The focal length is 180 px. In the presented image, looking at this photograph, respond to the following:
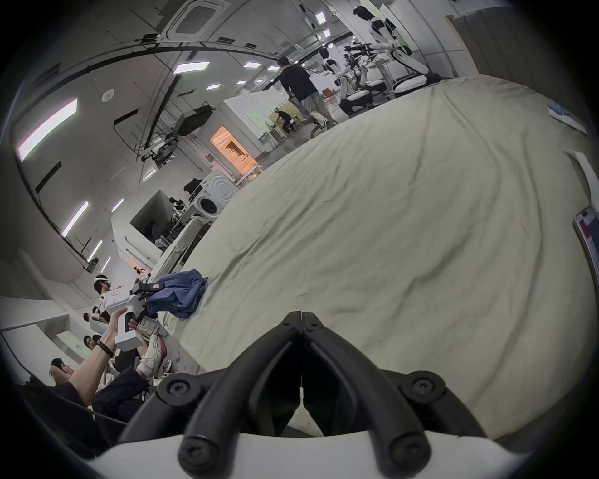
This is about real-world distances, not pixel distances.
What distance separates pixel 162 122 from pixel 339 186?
895.3 cm

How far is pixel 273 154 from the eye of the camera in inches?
238.92

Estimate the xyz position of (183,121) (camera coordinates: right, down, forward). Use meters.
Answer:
(-4.225, -4.319, 4.650)

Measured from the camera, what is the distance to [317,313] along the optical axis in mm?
202

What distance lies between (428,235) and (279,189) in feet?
1.797

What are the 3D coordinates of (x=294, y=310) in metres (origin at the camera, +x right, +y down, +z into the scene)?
(-0.006, 0.095, 0.227)

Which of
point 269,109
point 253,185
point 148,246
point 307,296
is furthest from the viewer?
point 269,109

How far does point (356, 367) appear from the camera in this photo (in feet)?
0.198

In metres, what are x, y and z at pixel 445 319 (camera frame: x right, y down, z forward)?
(0.126, 0.069, 0.108)

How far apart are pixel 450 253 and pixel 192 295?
22.38 inches

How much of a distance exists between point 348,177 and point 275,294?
0.283 meters

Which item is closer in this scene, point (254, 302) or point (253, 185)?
point (254, 302)

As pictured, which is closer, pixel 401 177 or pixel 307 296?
pixel 307 296

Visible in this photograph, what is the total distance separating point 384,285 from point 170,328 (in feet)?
2.265

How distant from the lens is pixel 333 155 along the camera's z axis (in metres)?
0.527

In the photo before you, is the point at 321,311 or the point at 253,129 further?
the point at 253,129

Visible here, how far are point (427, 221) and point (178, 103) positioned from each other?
925.3cm

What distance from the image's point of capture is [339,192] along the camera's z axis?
350 mm

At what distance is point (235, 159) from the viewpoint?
7387 mm

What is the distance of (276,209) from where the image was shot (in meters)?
0.514

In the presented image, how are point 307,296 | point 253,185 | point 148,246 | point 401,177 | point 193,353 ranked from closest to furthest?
point 307,296
point 401,177
point 193,353
point 253,185
point 148,246

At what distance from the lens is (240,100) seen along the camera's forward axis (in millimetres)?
5967

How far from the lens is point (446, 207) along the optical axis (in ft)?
0.556
